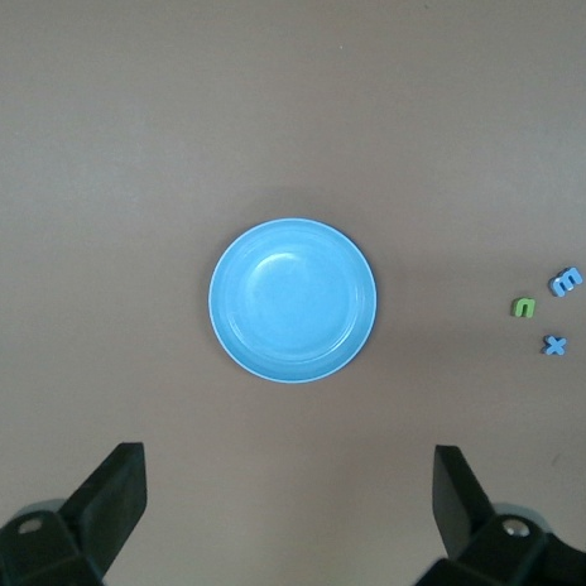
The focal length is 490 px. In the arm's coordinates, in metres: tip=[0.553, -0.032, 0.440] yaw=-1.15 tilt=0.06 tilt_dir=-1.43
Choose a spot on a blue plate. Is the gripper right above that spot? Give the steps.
Blue plate: pixel (292, 289)
Where the gripper would land: (291, 301)
Offset right in the picture ≈ 0.001 m
Offset up in the picture ≈ 0.015 m
Picture right, in the arm's axes = (cos(yaw), sin(yaw)) = (cos(-1.15), sin(-1.15)) = (0.408, -0.913)
Picture up, in the arm's axes = (-sin(yaw), cos(yaw)) = (0.913, 0.408)
Move = offset right × picture right + offset up × picture up = 0.001 × (0.408, -0.913) + 0.015 × (0.913, 0.408) = (0.014, 0.005) m
Target = tip + move = (0.553, -0.032) + (0.014, 0.005) = (0.567, -0.027) m
Length of the move = √(0.014² + 0.005²) = 0.015 m
Lined up (within 0.02 m)? 0.015 < 0.02, so yes
